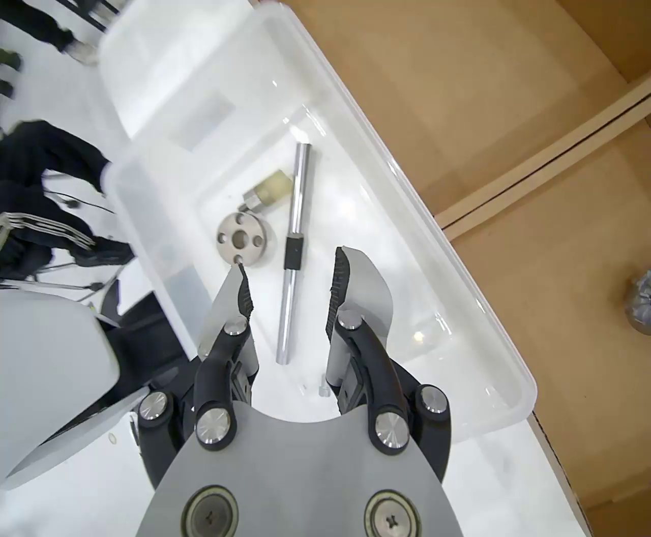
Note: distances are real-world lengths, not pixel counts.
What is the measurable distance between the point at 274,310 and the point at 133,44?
0.393 m

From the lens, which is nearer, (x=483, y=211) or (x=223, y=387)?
(x=223, y=387)

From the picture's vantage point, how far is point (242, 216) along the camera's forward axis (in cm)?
24.9

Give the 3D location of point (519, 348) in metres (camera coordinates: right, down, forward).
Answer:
(0.178, 0.076, 0.198)

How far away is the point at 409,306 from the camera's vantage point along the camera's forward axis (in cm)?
22.8

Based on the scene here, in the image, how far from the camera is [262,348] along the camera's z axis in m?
0.278

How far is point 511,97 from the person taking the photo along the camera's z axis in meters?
0.185

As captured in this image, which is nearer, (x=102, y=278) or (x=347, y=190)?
(x=347, y=190)

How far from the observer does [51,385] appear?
263mm

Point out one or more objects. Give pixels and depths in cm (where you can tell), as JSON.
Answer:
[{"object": "tiny screw", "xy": [324, 390]}, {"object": "clear plastic tray", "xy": [458, 286]}, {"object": "long metal rod", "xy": [291, 240], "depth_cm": 24.0}, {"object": "small brass fitting", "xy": [267, 186], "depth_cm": 23.9}, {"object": "round steel flange", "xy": [243, 240], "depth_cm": 25.4}]

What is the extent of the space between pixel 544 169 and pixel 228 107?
286mm

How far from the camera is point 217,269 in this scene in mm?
287

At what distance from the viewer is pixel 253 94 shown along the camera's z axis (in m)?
0.250

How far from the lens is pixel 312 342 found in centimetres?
26.0

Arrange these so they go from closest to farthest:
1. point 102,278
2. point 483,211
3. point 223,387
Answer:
point 223,387 < point 483,211 < point 102,278

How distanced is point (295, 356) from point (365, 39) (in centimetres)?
32.3

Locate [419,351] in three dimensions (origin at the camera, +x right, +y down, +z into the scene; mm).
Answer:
(101, 87, 227)

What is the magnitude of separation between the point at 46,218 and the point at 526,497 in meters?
1.193
